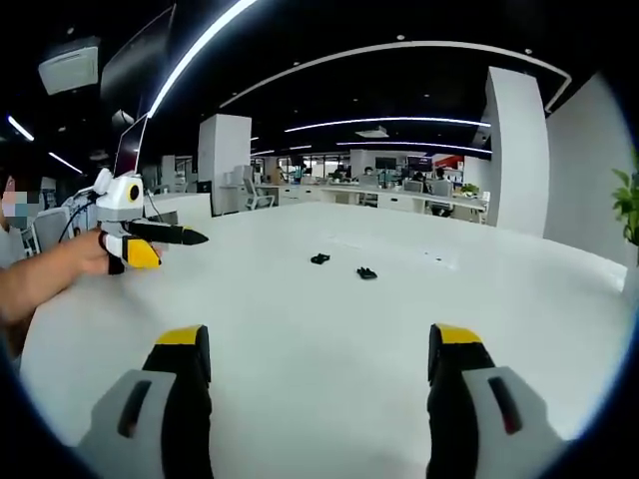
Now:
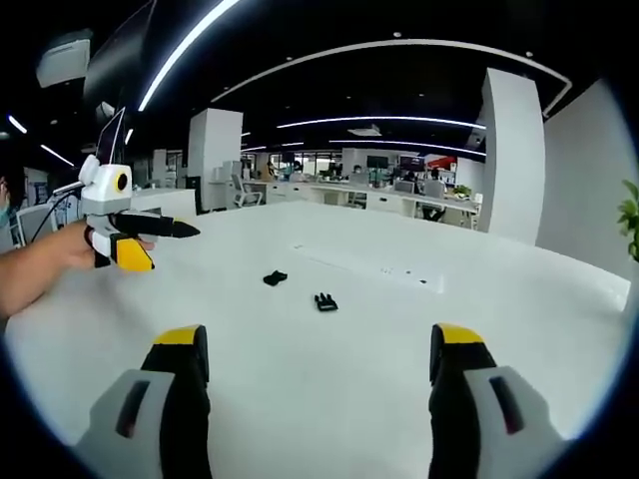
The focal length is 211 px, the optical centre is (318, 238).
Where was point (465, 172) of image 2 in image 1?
[473, 170]
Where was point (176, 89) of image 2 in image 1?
[184, 95]
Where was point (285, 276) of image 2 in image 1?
[326, 259]
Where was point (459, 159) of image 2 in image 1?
[466, 157]
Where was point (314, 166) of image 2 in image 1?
[322, 168]
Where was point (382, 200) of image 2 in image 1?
[393, 200]
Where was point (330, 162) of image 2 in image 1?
[339, 164]
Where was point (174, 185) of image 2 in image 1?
[184, 190]
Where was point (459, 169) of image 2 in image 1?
[466, 167]
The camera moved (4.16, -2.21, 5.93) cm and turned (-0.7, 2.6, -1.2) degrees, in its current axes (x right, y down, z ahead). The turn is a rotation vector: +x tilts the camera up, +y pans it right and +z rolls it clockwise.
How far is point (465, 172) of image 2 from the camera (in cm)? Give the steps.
Same point in image 1: (473, 170)
Lens distortion: too large to triangulate
Estimated depth ≈ 435.1 cm
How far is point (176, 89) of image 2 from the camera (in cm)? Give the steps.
Same point in image 1: (184, 95)
Lens distortion: too large to triangulate
Estimated depth ≈ 251.6 cm
